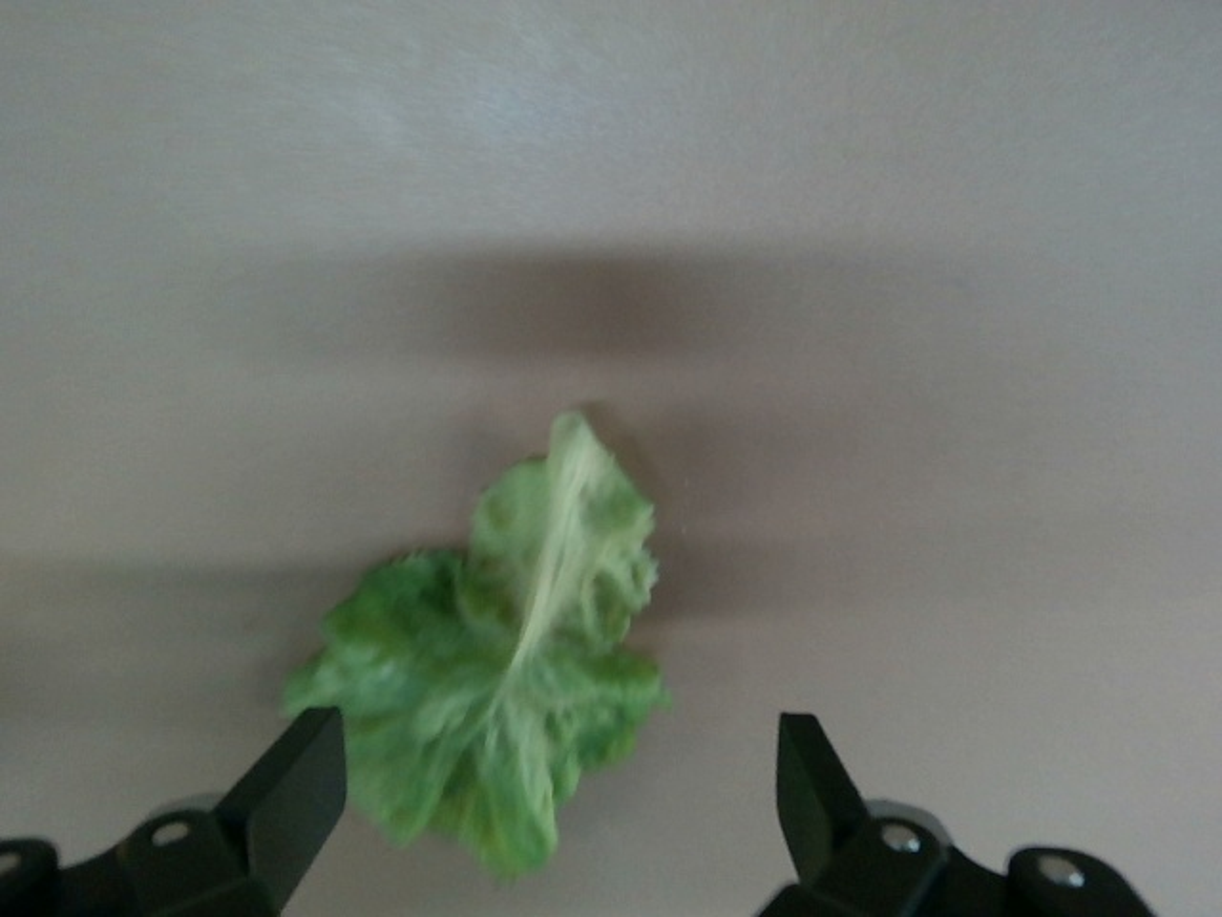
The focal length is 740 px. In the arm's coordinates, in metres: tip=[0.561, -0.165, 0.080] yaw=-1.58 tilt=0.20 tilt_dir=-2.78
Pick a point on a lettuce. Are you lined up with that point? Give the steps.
Lettuce: at (501, 698)
Going straight down, the gripper lands at: (561, 588)
Gap right in the image ≈ -0.021 m
Gap up in the image ≈ -0.040 m
Image right, in the arm's axes = (cos(yaw), sin(yaw)) = (cos(-1.58), sin(-1.58)) = (-0.009, -1.000)
Image up, in the arm's axes = (-sin(yaw), cos(yaw)) = (1.000, -0.009)
Move = gap right × image right + gap up × image up = -0.021 × (-0.009, -1.000) + (-0.040) × (1.000, -0.009) = (-0.040, 0.021) m
New position = tip + move = (0.561, -0.165) + (-0.040, 0.021) = (0.521, -0.144) m
Distance to move = √((-0.040)² + 0.021²) = 0.045 m
Lined up (within 0.02 m)? 0.045 ≥ 0.02, so no
